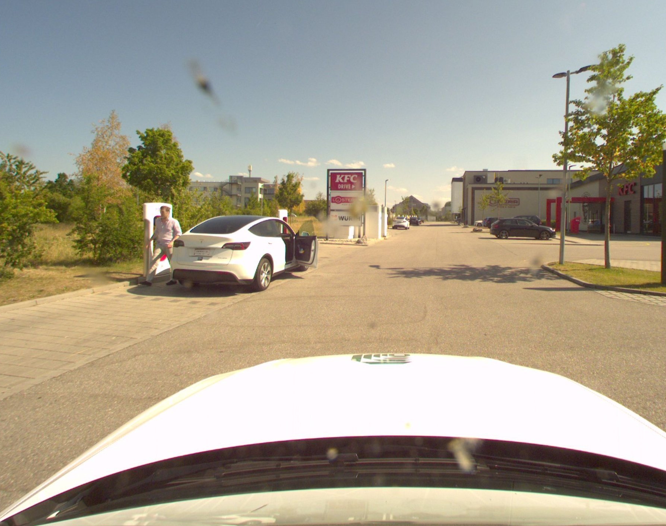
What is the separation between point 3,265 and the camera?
331 inches

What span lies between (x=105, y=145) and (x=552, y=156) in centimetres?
3066

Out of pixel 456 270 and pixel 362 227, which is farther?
pixel 362 227

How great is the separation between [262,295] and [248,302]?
0.64 m

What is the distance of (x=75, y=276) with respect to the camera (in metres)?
9.17

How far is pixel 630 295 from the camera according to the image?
251 inches

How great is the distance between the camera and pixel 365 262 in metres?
12.6

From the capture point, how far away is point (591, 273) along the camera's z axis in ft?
28.6

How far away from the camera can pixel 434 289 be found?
297 inches

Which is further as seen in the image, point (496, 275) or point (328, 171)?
point (328, 171)

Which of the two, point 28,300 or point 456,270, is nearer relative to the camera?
point 28,300

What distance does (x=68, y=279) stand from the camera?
28.6ft

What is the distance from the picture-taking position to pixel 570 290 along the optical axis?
6976 mm

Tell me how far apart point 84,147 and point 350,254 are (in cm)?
2093

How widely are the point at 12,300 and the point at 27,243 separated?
222 centimetres

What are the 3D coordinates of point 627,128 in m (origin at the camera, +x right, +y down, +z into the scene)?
(7.46, -3.30, 7.93)

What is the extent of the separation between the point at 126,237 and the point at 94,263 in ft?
3.24

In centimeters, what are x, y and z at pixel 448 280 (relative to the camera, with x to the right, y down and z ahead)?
(281, 43, 851)

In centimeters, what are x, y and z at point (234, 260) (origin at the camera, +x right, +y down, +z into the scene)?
(-191, -8, 754)

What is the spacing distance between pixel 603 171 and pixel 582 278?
10.1 ft

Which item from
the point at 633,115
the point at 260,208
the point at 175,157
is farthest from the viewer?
the point at 260,208

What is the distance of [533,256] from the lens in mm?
13171

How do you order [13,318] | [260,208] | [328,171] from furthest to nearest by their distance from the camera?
[260,208] > [328,171] > [13,318]
